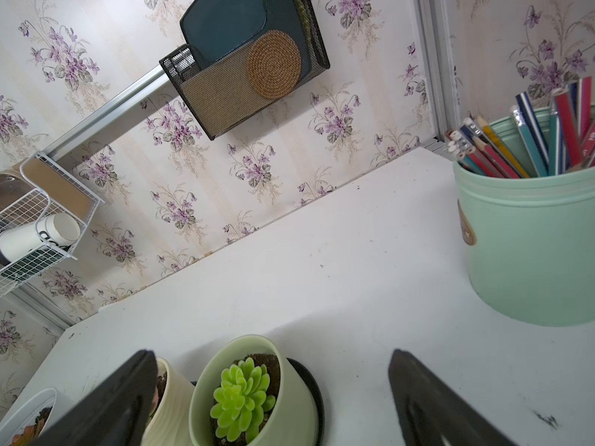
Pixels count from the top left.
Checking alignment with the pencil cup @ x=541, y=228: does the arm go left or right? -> right
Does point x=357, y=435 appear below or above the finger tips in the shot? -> Below
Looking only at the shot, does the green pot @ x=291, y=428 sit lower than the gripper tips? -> Yes
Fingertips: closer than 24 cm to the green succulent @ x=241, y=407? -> Yes
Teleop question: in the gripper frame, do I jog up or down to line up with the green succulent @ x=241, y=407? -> down
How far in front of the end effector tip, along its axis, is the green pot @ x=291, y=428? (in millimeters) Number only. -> 55
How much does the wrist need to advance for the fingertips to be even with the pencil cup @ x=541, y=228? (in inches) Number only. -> 4.1
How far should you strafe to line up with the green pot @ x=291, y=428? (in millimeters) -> 19 right
